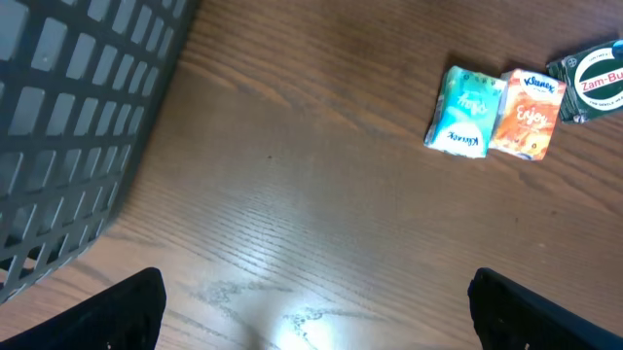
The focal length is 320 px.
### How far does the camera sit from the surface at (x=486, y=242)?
Looks like 0.325 m.

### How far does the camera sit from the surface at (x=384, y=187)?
Looks like 0.324 m.

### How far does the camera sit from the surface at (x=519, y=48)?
Looks like 0.308 m.

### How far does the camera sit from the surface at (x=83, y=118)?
Looks like 0.201 m.

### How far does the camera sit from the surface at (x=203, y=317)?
Looks like 0.343 m.

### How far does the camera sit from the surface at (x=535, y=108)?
Looks like 0.280 m.

